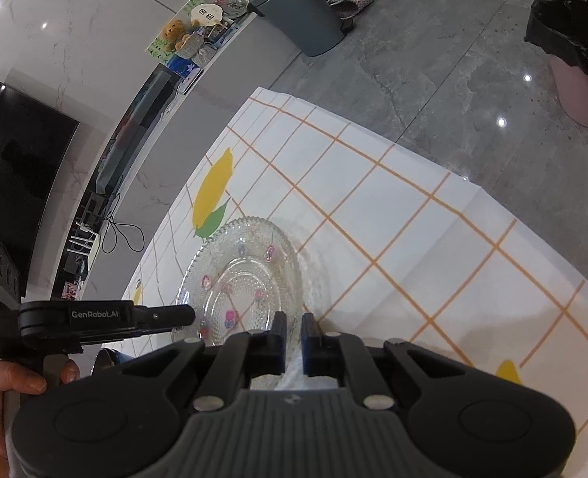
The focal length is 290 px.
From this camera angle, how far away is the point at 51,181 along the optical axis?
111.1 centimetres

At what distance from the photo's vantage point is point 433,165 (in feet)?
0.515

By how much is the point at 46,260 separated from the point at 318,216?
79.03 inches

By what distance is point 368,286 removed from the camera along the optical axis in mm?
156

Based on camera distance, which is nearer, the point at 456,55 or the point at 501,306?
the point at 501,306

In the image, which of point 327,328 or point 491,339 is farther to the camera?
point 327,328

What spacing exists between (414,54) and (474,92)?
29.7 centimetres

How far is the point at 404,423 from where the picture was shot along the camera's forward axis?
0.154ft

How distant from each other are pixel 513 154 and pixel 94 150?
1.767 m

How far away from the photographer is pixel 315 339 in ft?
0.323

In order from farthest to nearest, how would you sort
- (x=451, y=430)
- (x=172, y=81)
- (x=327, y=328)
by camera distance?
1. (x=172, y=81)
2. (x=327, y=328)
3. (x=451, y=430)

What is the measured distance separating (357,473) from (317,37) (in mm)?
1366

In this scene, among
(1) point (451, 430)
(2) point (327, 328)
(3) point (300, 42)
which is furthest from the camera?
(3) point (300, 42)

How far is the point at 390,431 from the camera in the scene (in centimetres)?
4.5

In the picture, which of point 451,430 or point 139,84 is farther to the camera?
point 139,84

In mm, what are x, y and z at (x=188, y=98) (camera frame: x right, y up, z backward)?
(-478, 643, -1153)

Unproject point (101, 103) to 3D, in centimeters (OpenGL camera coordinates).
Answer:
(-99.8, 71.8, -114.4)

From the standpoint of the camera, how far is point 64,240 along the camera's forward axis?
1390 mm

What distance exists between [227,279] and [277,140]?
14.0cm

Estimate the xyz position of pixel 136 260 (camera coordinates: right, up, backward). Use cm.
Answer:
(-87.1, -11.2, -143.7)

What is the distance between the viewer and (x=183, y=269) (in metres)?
0.303

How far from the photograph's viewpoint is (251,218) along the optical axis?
0.226 m

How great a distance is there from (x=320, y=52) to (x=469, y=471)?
4.598ft
